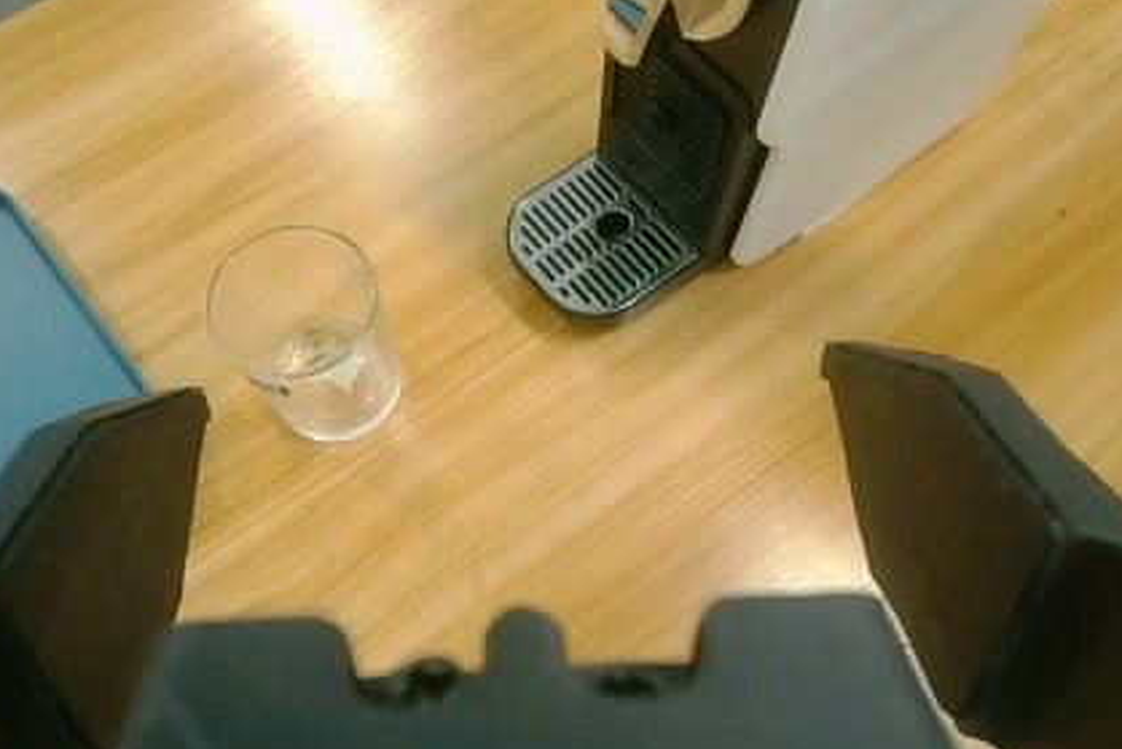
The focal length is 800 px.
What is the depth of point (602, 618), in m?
0.360
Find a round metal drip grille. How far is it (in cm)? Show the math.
Pixel: (597, 248)
Opposite edges: (539, 189), (648, 297)
Size in pixels = √((648 − 539)² + (297 − 189)²) = 153 px
Real size ≈ 8.1 cm
Distance from the camera = focal length × real size ÷ size in pixels = 800 × 8.1 ÷ 153 = 42.4 cm
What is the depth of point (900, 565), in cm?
9.9
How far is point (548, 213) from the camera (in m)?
0.406
